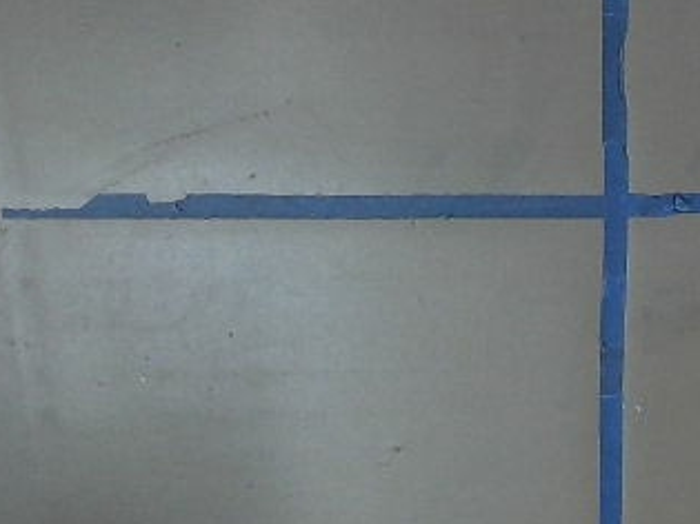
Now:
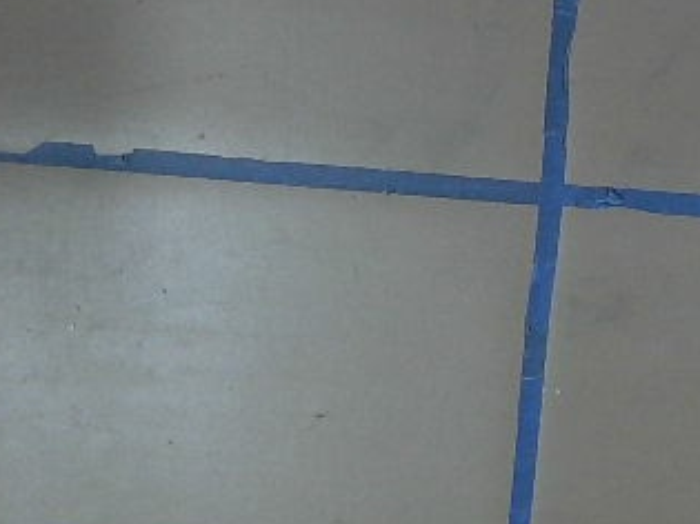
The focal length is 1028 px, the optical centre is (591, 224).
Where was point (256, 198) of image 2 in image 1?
[314, 235]
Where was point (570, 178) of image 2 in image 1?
[634, 188]
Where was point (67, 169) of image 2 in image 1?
[123, 221]
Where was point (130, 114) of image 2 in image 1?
[179, 160]
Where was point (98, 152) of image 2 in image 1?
[151, 200]
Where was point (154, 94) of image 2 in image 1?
[201, 137]
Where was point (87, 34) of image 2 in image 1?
[129, 82]
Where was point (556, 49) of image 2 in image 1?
[609, 54]
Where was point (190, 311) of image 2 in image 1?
[257, 354]
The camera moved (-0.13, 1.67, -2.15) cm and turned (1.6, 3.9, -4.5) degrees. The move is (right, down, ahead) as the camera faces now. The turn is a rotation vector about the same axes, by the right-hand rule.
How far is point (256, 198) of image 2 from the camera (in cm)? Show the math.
Match in image 1: (314, 235)
Lens distortion: small
Corrected for the turn = (314, 235) rotated by (-1.6, -3.9, 4.5) degrees = (236, 239)
Disparity in y = 239 − 198 = 41 px
Pixels from centre = 239 − 224 = 15 px
Depth = (focal length × move down − pixels from centre × move ahead) ÷ disparity = (1028 × 1.67 − 15 × (-2.15)) ÷ 41 = (1716.76 − (-32.25)) ÷ 41 = 1749.01 ÷ 41 = 42.7 cm
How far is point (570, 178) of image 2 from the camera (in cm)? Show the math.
Match in image 1: (634, 188)
Lens distortion: small
Corrected for the turn = (634, 188) rotated by (-1.6, -3.9, 4.5) degrees = (566, 217)
Disparity in y = 217 − 178 = 39 px
Pixels from centre = 217 − 224 = -7 px
Depth = (focal length × move down − pixels from centre × move ahead) ÷ disparity = (1028 × 1.67 − (-7) × (-2.15)) ÷ 39 = (1716.76 − 15.05) ÷ 39 = 1701.71 ÷ 39 = 43.6 cm
